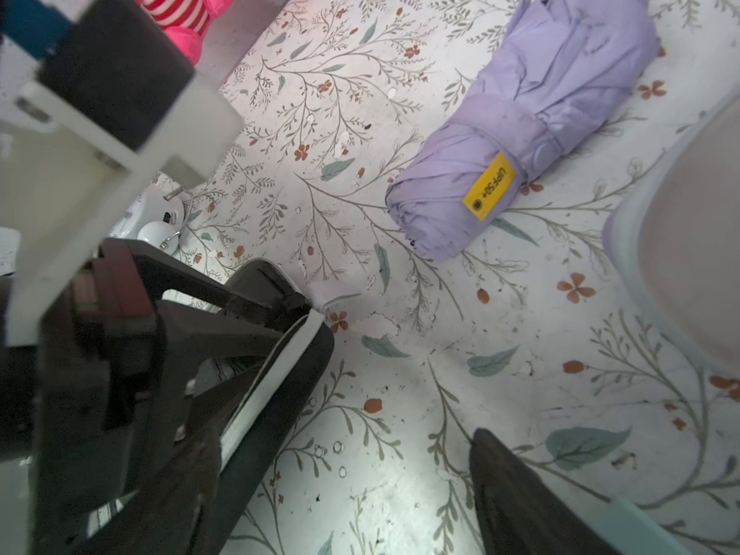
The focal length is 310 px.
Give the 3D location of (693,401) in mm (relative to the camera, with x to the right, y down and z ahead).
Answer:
(127, 46, 135)

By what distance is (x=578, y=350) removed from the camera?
0.507 ft

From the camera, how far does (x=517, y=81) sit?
0.16 m

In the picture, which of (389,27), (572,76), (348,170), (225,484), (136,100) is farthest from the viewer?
(389,27)

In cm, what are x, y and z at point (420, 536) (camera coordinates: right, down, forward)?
(2.3, 11.5, 15.2)

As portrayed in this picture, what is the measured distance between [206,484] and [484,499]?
0.257ft

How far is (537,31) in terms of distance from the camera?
167 mm

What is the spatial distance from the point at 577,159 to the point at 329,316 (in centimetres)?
17.2

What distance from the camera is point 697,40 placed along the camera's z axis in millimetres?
183

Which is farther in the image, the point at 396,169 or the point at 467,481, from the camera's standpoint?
the point at 396,169

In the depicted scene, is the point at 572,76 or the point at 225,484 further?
the point at 572,76

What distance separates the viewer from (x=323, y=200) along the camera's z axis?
10.08 inches

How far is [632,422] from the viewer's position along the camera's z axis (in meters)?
0.14

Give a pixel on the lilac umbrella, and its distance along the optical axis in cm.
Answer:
[523, 139], 16.1 cm

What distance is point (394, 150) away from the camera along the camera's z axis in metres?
0.24

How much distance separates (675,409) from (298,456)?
18.2cm

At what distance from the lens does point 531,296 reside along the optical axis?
0.17 meters

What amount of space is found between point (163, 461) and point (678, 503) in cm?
18.9
